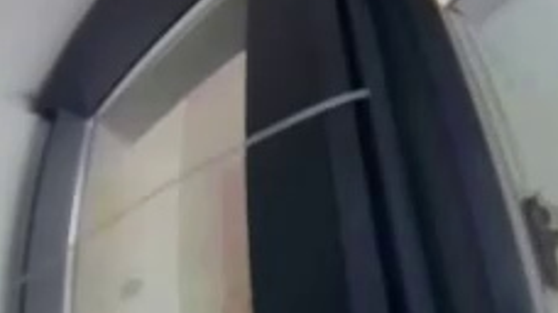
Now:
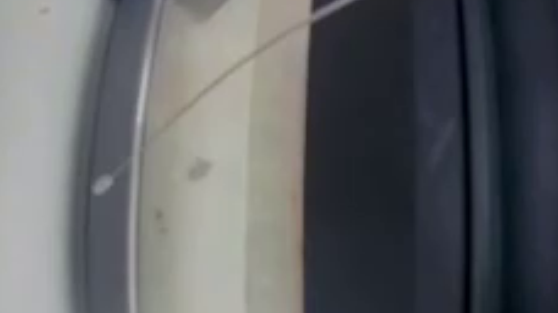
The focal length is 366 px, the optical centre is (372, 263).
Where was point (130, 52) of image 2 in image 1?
[63, 173]
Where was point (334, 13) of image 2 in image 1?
[267, 138]
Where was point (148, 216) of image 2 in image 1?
out of view
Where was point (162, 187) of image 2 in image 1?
[95, 306]
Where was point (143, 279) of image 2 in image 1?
out of view
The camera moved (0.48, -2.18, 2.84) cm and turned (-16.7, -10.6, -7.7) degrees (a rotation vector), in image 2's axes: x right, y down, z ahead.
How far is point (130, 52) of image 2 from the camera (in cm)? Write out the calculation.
In image 1: (63, 173)
Lens distortion: too large to triangulate
Depth by eye: about 54.9 cm
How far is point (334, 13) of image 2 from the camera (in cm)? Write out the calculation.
In image 1: (267, 138)
Lens distortion: too large to triangulate
Depth by eye: about 14.4 cm
